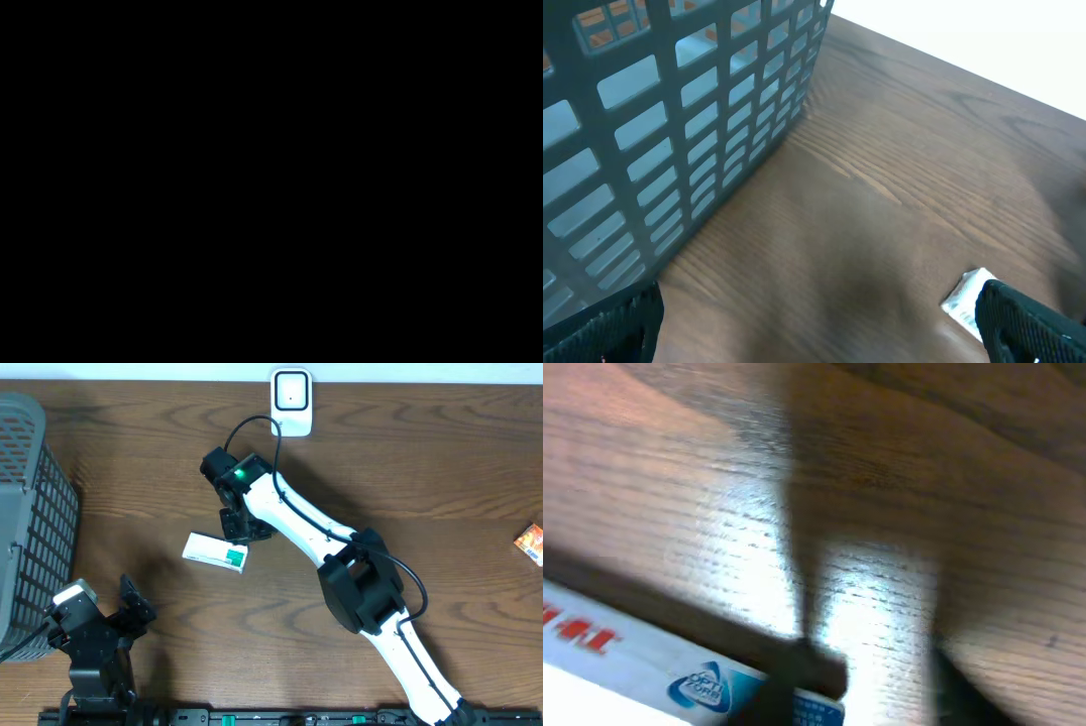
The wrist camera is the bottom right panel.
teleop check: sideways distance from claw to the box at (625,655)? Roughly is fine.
left 6 cm
